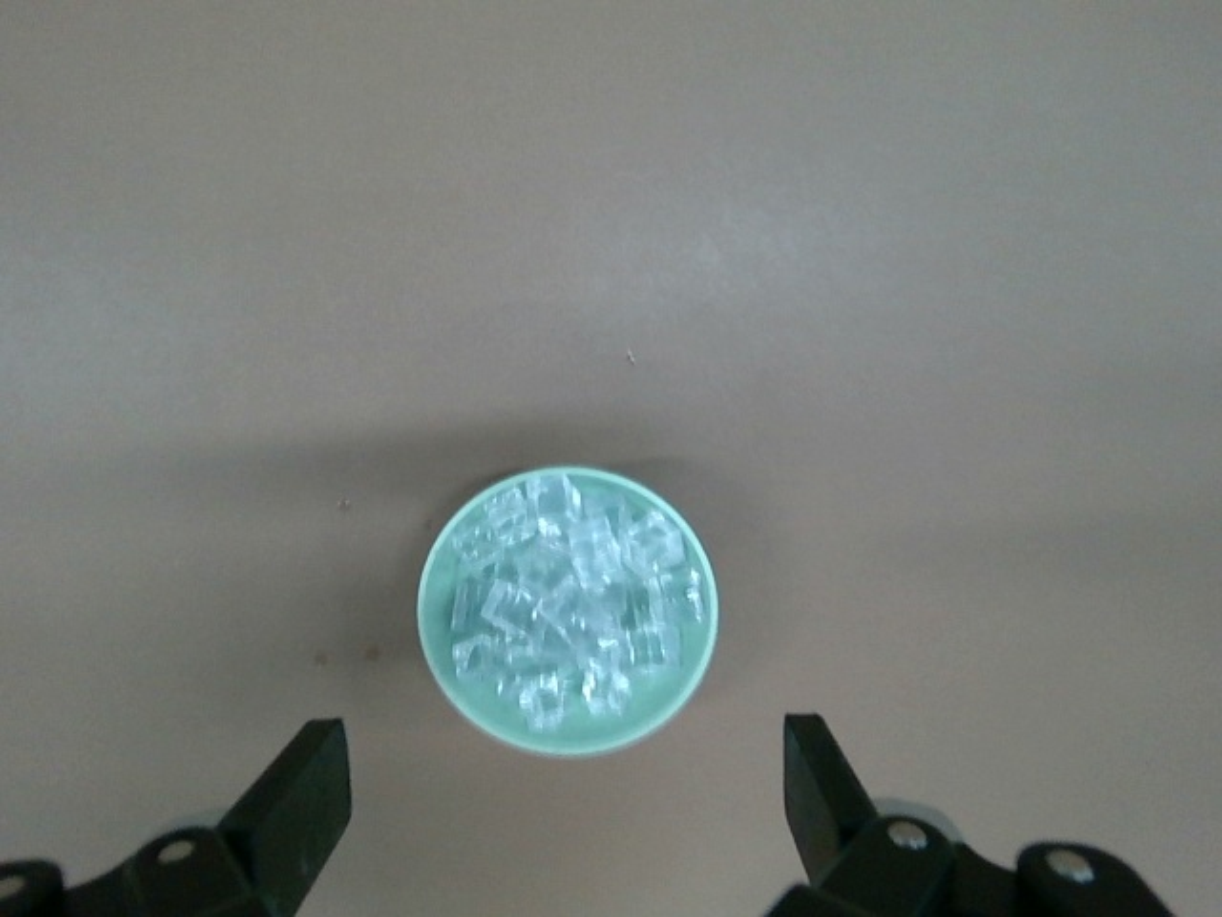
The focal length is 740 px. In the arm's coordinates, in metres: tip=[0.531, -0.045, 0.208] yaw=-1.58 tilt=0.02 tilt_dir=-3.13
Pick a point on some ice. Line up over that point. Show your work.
Ice: at (554, 497)
Where the gripper would land: (587, 539)
Error right in the picture ≈ -0.014 m
Error up in the picture ≈ 0.020 m
Picture right, in the arm's axes = (cos(yaw), sin(yaw)) = (cos(-1.58), sin(-1.58)) = (-0.009, -1.000)
Picture up, in the arm's axes = (-sin(yaw), cos(yaw)) = (1.000, -0.009)
Move = error right * picture right + error up * picture up = -0.014 * (-0.009, -1.000) + 0.020 * (1.000, -0.009) = (0.020, 0.014) m
Target = tip + move = (0.531, -0.045) + (0.020, 0.014) = (0.551, -0.031) m
Length of the move = sqrt(0.020^2 + 0.014^2) = 0.024 m
Already lined up (within 0.02 m)? 0.024 >= 0.02, so no
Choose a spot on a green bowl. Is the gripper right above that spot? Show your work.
Green bowl: at (659, 698)
Where the gripper would land: (587, 539)
Error right in the picture ≈ 0.033 m
Error up in the picture ≈ -0.075 m
Picture right, in the arm's axes = (cos(yaw), sin(yaw)) = (cos(-1.58), sin(-1.58)) = (-0.009, -1.000)
Picture up, in the arm's axes = (-sin(yaw), cos(yaw)) = (1.000, -0.009)
Move = error right * picture right + error up * picture up = 0.033 * (-0.009, -1.000) + (-0.075) * (1.000, -0.009) = (-0.075, -0.032) m
Target = tip + move = (0.531, -0.045) + (-0.075, -0.032) = (0.456, -0.077) m
Length of the move = sqrt((-0.075)^2 + (-0.032)^2) = 0.082 m
Lined up (within 0.02 m)? 0.082 >= 0.02, so no
